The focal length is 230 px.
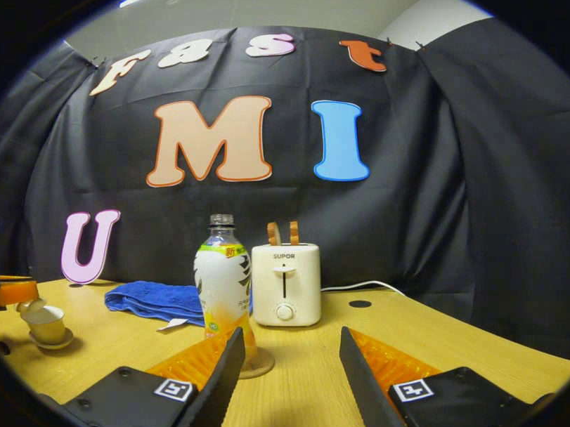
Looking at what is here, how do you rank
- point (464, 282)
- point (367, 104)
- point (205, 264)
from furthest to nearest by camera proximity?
point (367, 104)
point (464, 282)
point (205, 264)

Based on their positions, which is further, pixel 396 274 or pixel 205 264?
pixel 396 274

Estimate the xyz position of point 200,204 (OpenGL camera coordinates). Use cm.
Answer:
(-23.5, 3.3, -59.3)

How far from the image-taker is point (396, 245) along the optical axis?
58.5 cm

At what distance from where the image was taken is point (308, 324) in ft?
1.138

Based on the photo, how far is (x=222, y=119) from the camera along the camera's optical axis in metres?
0.579

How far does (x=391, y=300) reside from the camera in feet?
1.527

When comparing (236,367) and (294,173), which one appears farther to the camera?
(294,173)

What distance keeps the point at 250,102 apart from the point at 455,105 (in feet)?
2.251

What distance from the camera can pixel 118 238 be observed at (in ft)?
1.941

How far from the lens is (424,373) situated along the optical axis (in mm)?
63

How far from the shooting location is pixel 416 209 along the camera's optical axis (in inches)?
23.12

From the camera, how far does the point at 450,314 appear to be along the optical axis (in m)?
0.477

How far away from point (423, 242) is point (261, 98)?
2.240ft

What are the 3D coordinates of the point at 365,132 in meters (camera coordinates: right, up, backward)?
(0.245, 0.291, -0.623)

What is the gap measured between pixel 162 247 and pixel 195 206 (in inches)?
7.08

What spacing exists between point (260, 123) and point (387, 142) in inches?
15.36

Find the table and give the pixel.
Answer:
[303, 410]
